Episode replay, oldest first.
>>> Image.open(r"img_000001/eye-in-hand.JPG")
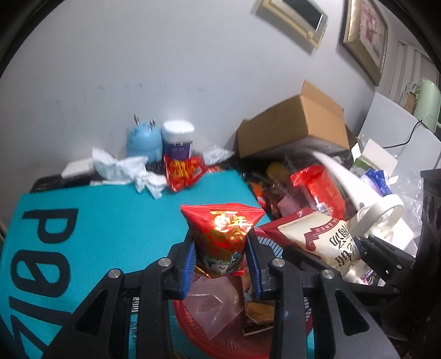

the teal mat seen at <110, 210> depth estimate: 261 mm.
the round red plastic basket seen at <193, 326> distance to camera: 124 mm.
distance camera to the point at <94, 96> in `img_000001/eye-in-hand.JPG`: 251 mm.
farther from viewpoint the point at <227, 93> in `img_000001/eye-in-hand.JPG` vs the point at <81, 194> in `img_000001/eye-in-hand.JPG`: The point at <227, 93> in `img_000001/eye-in-hand.JPG`.
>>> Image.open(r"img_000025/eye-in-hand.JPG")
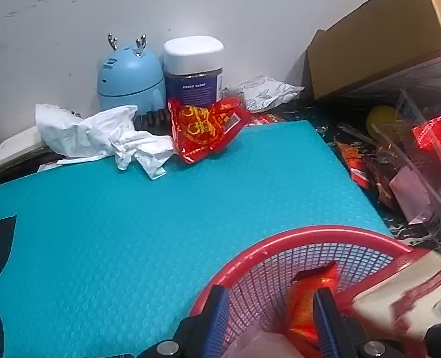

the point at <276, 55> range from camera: 387 mm.
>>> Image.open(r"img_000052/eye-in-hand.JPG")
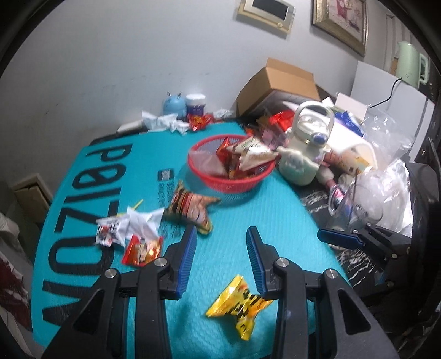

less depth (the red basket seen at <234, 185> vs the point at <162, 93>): The red basket seen at <234, 185>.
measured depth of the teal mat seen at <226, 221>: 297 mm.
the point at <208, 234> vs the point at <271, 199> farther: The point at <271, 199>.
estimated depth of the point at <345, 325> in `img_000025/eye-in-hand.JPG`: 78 mm.
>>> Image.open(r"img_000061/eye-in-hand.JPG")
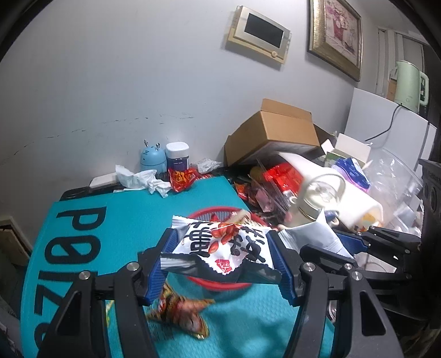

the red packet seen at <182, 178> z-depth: 484 mm.
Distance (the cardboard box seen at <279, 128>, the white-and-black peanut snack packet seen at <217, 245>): 416 mm.
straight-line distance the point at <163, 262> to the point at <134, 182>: 433 mm.
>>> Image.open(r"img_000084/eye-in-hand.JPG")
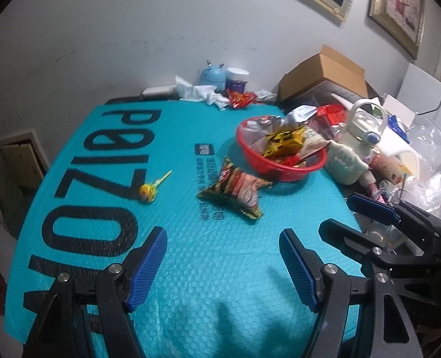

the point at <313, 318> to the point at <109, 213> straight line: 318 mm.
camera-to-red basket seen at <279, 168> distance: 283 mm.
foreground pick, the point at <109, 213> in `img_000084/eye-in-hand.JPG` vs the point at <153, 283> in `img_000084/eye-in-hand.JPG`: The point at <153, 283> in `img_000084/eye-in-hand.JPG`.
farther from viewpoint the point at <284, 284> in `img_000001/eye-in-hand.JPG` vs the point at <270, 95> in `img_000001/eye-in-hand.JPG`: The point at <270, 95> in `img_000001/eye-in-hand.JPG`.
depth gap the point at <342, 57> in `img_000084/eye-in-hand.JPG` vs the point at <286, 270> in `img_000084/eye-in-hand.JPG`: 192 mm.
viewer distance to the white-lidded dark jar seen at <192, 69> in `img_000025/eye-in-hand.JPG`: 313 mm.
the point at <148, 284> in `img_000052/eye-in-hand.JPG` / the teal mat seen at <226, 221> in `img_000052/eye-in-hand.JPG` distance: 240 mm.
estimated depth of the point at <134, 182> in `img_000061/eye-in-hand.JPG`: 457 mm.
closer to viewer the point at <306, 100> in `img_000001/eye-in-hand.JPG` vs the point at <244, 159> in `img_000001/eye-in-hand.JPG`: The point at <306, 100> in `img_000001/eye-in-hand.JPG`.
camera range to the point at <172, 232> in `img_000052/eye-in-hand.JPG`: 274 mm.
